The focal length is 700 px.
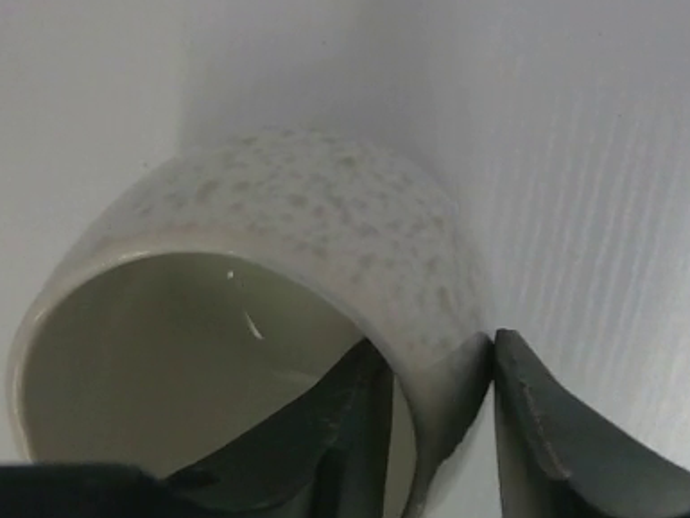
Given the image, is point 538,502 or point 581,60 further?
point 581,60

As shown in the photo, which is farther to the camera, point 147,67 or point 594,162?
point 147,67

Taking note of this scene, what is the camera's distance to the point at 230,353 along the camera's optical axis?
18.3cm

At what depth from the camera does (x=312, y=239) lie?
11.5 centimetres

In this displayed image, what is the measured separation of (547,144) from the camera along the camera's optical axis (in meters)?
0.176

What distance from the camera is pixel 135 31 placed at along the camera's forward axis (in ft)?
0.650

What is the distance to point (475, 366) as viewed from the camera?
0.136 meters

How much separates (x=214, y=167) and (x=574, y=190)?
0.098 metres

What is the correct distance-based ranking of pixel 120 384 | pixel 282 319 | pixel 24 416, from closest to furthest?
pixel 24 416 → pixel 120 384 → pixel 282 319

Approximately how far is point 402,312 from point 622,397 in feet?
0.340

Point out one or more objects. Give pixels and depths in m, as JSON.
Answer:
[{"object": "white mug", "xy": [303, 212], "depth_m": 0.119}]

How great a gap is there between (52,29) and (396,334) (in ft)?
0.481

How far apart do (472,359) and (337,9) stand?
99 millimetres

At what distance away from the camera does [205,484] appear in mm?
74

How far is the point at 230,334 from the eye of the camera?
0.603ft

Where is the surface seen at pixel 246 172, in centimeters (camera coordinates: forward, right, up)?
(12.3, -1.7, 1.5)

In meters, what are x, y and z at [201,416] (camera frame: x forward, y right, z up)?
(0.174, -0.034, -0.038)

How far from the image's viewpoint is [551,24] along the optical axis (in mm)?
167
